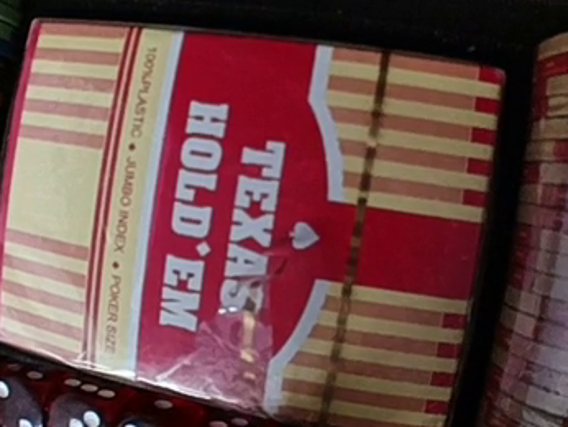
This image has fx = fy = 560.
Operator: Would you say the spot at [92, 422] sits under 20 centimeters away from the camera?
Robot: Yes
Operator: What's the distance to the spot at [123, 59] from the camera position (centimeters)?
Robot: 9.6 centimeters
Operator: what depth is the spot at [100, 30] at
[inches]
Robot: 3.8 inches
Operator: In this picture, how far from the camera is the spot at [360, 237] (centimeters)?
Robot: 8.9 centimeters
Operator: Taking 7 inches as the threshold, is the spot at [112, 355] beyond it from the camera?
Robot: No
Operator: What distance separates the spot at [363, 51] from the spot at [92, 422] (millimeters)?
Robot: 88 millimeters
